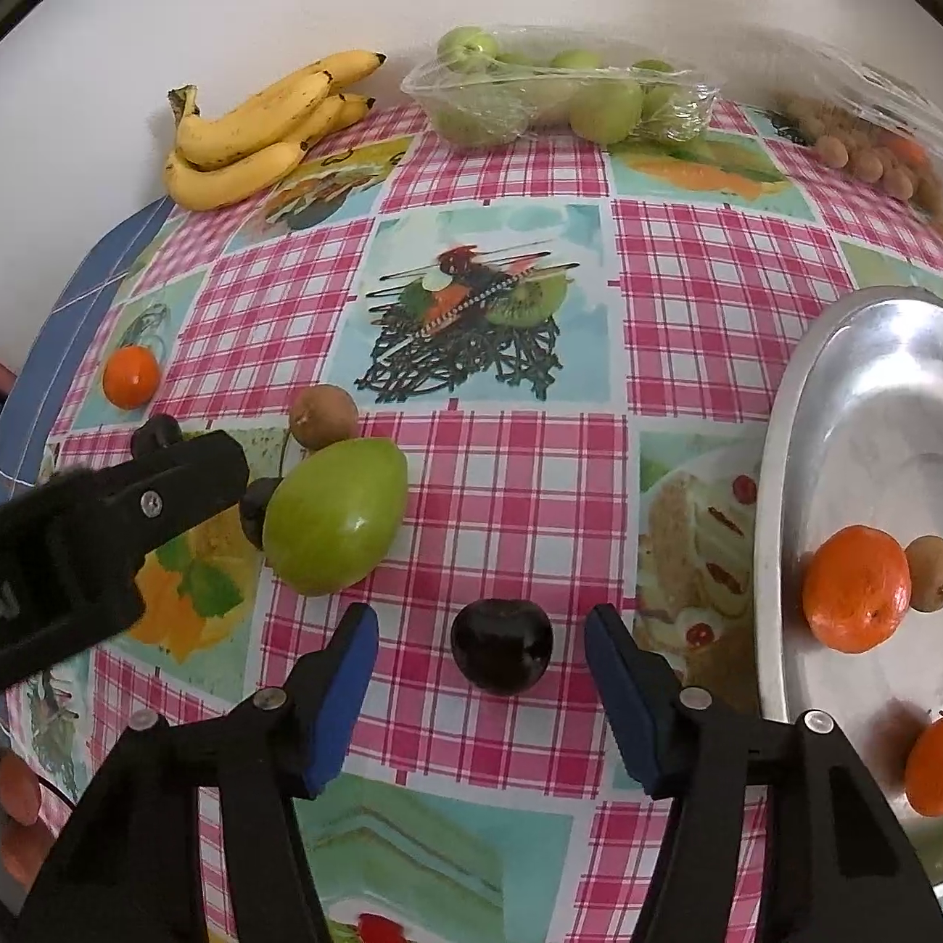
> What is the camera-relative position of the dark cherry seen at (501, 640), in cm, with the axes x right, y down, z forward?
0.6, 3.7, 11.2
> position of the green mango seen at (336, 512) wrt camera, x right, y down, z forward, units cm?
-4.0, 0.4, 12.2
